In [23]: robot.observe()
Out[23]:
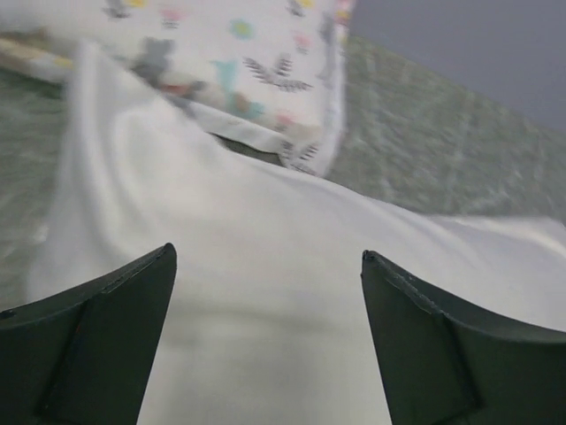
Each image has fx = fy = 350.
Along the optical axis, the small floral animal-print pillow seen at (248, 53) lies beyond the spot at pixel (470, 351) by 31.0 centimeters.
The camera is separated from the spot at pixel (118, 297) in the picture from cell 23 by 9.9 centimeters.
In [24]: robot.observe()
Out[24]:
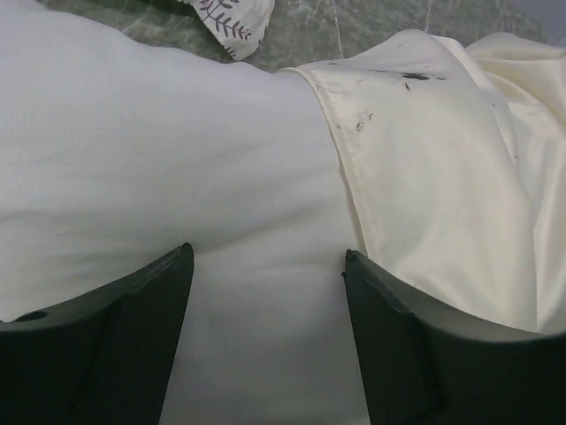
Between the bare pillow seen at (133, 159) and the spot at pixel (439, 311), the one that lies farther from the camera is the bare pillow seen at (133, 159).
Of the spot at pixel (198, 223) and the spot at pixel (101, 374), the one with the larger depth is the spot at pixel (198, 223).
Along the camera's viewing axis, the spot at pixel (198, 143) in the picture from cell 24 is 14.5 centimeters out.
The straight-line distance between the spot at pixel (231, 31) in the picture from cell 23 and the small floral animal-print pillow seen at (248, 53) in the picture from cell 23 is 2.8 centimeters.
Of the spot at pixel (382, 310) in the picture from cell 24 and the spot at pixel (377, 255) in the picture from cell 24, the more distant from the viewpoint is the spot at pixel (377, 255) in the picture from cell 24.
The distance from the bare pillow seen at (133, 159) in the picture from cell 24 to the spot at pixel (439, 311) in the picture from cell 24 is 12.1 centimeters.
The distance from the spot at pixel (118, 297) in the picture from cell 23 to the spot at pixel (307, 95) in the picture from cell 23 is 35.0 centimeters.
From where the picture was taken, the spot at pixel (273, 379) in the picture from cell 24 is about 14.3 centimeters away.
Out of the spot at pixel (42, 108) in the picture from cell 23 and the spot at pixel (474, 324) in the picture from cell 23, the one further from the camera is the spot at pixel (42, 108) in the picture from cell 23.
